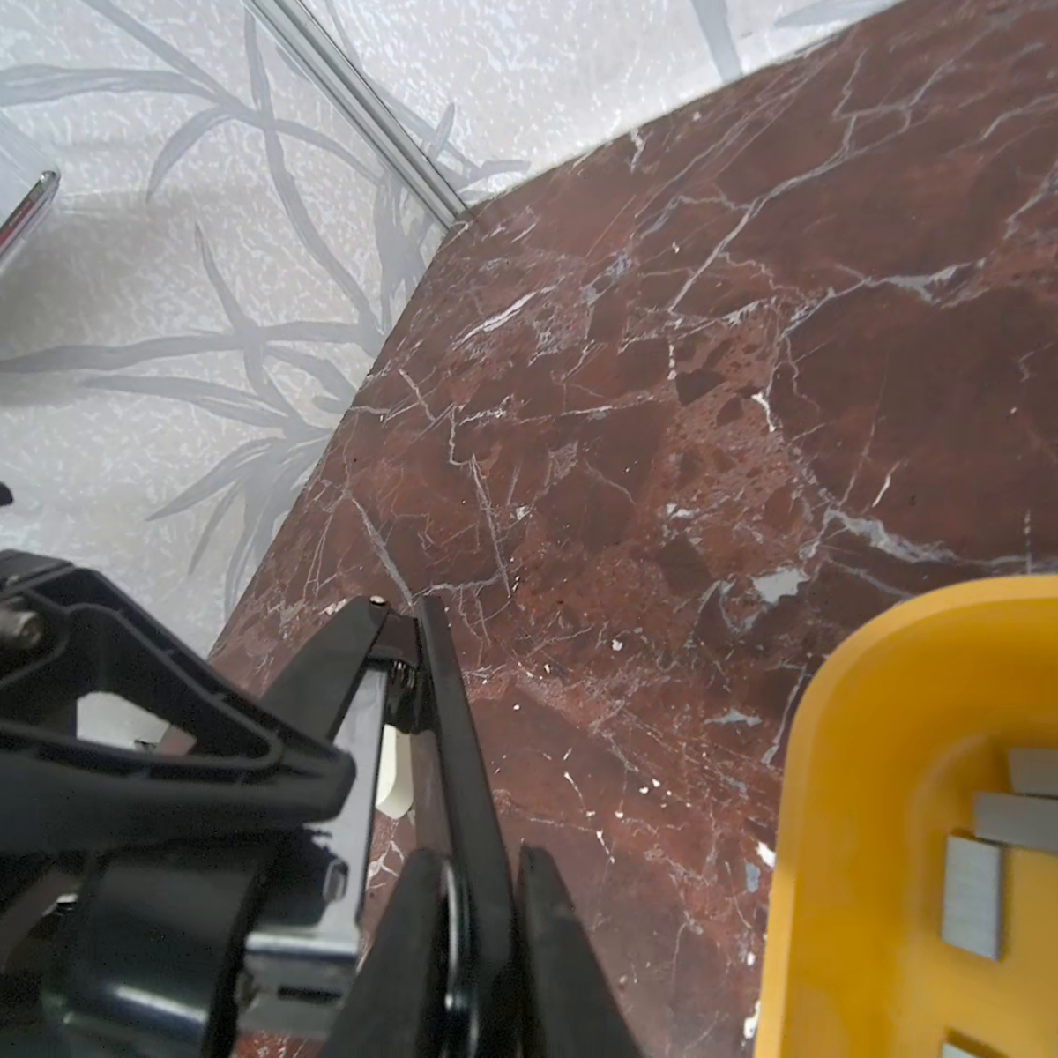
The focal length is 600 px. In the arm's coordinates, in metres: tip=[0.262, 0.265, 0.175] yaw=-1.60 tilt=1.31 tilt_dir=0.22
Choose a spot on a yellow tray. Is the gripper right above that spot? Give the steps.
Yellow tray: pixel (960, 674)
Where the gripper would land: (464, 874)
Offset right in the picture ~ 0.073 m
Offset up in the picture ~ 0.057 m
Picture right, in the arm's axes = (cos(yaw), sin(yaw)) = (cos(-1.60), sin(-1.60)) = (-0.029, -1.000)
Picture up, in the arm's axes = (-sin(yaw), cos(yaw)) = (1.000, -0.029)
Move = offset right * picture right + offset up * picture up = 0.073 * (-0.029, -1.000) + 0.057 * (1.000, -0.029) = (0.055, -0.075) m
Target = tip + move = (0.262, 0.265) + (0.055, -0.075) = (0.317, 0.190) m
Distance to move = sqrt(0.055**2 + (-0.075)**2) = 0.093 m
Lined up (within 0.02 m)? 0.093 >= 0.02, so no
